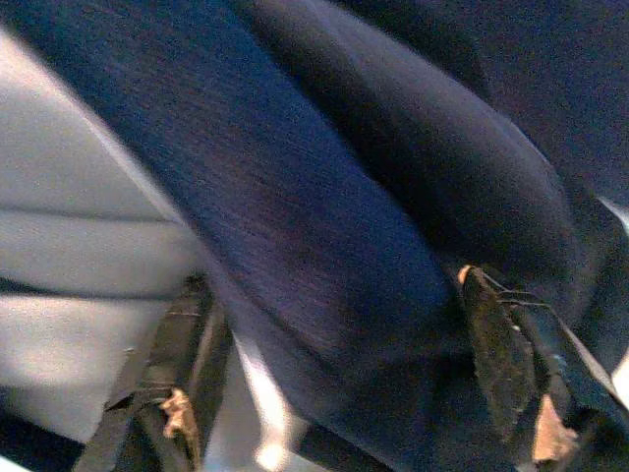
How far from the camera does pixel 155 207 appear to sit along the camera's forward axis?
85 mm

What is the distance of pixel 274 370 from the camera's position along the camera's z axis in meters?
0.081

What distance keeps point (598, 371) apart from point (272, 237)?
0.059 metres

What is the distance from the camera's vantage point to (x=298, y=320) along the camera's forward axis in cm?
7.2

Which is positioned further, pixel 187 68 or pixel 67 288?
pixel 67 288

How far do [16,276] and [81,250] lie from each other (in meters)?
0.015

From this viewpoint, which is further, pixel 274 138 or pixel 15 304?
pixel 15 304

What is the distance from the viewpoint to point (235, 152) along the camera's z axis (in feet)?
0.214

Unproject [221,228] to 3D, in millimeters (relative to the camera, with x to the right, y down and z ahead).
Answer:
(-16, 0, 67)

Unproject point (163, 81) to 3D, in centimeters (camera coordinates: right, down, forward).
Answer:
(-2.5, -2.4, 6.4)

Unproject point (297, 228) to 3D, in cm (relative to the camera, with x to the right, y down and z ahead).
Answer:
(-0.3, 0.0, 6.9)

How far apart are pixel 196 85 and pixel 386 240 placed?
44 millimetres

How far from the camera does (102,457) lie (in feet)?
0.208

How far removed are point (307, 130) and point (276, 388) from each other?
55mm

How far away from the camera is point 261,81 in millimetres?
67

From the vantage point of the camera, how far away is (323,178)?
70 mm

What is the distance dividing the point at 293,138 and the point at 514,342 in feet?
0.195

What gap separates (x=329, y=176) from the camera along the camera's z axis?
71 mm

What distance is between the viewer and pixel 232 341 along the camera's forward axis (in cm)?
8.7
